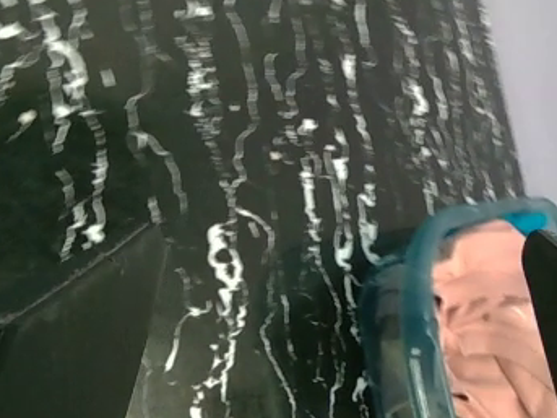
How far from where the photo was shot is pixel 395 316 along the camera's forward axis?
18.35 inches

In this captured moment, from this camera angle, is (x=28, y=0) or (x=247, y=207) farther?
(x=247, y=207)

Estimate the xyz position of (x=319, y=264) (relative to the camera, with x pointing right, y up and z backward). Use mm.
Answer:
(32, -42, -494)

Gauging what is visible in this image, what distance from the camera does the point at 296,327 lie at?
46.1 centimetres

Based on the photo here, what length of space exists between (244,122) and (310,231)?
99 millimetres

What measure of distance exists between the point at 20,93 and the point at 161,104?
0.301 feet

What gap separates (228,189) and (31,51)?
0.15 meters

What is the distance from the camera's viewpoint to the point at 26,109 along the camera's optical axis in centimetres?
34.6

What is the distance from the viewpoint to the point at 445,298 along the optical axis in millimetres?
512

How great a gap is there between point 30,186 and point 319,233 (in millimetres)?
229

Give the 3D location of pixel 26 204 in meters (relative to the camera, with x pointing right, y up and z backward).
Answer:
(-0.126, 0.003, -0.337)

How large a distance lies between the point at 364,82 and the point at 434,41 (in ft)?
0.63

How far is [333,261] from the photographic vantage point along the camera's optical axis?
50.8cm

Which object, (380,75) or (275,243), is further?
(380,75)

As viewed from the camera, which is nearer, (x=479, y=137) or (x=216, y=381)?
(x=216, y=381)

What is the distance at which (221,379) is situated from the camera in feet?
1.32

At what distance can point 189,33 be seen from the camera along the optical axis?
0.44 m

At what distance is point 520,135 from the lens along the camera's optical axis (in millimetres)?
887

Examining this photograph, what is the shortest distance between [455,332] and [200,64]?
0.955 ft

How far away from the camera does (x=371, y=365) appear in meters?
0.50

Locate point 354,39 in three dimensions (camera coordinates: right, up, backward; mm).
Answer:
(75, 165, -605)

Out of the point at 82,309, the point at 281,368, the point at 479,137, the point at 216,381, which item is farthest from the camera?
the point at 479,137

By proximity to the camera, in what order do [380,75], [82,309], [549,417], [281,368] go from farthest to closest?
[380,75] → [549,417] → [281,368] → [82,309]
